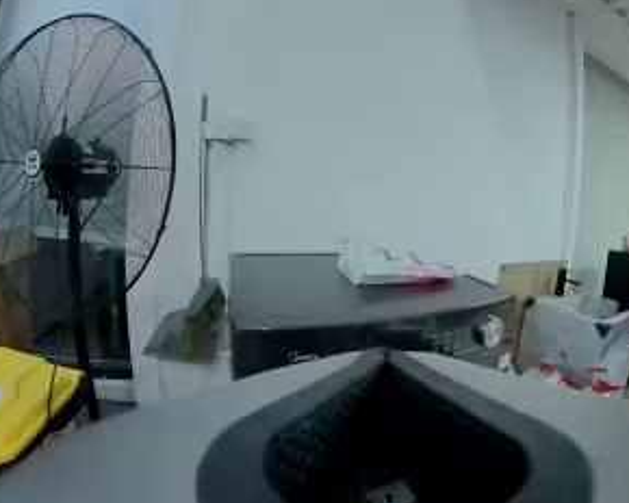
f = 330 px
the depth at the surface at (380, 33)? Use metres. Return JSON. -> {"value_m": 1.182}
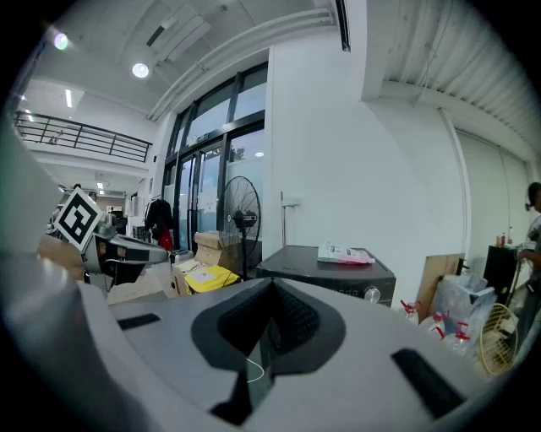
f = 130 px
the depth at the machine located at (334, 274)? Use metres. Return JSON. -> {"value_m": 0.456}
